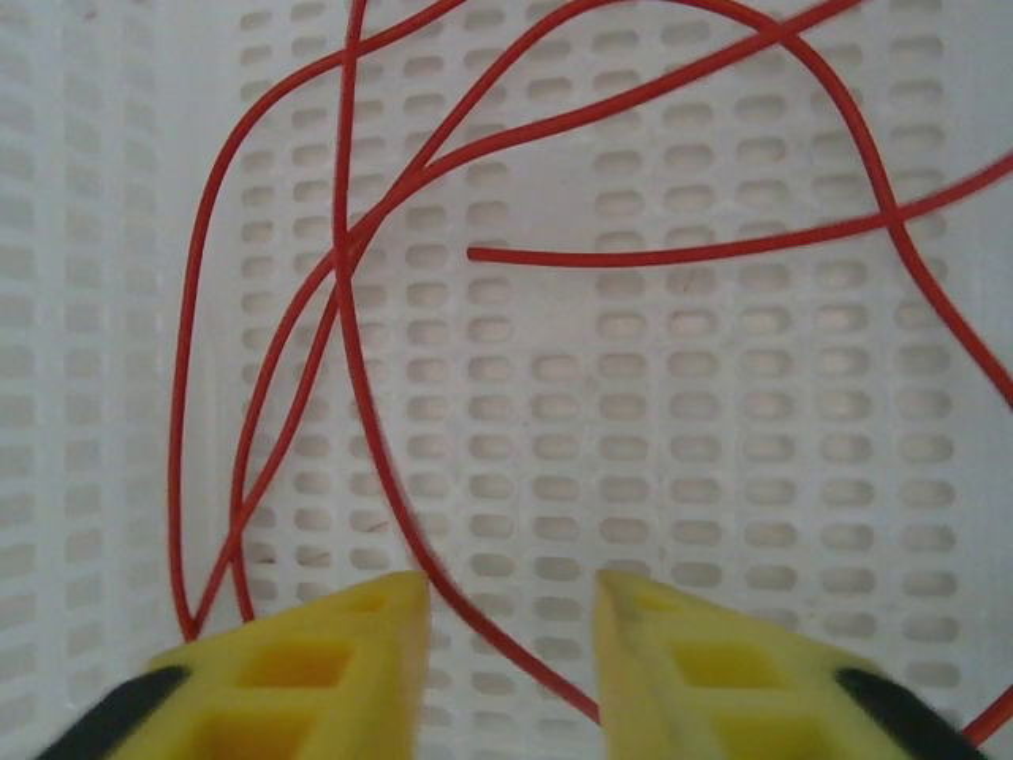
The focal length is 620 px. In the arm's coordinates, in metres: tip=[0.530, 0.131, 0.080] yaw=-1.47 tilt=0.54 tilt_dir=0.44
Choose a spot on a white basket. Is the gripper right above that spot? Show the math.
White basket: pixel (765, 434)
Where the gripper would land: (554, 533)
Offset right in the picture ≈ 0.046 m
Offset up in the picture ≈ 0.024 m
Picture right, in the arm's axes = (cos(yaw), sin(yaw)) = (cos(-1.47), sin(-1.47)) = (0.101, -0.995)
Picture up, in the arm's axes = (-sin(yaw), cos(yaw)) = (0.995, 0.101)
Move = offset right * picture right + offset up * picture up = 0.046 * (0.101, -0.995) + 0.024 * (0.995, 0.101) = (0.029, -0.043) m
Goal = tip + move = (0.530, 0.131) + (0.029, -0.043) = (0.559, 0.088) m
Distance to move = sqrt(0.029^2 + (-0.043)^2) = 0.052 m
Lined up (within 0.02 m)? 0.052 >= 0.02, so no
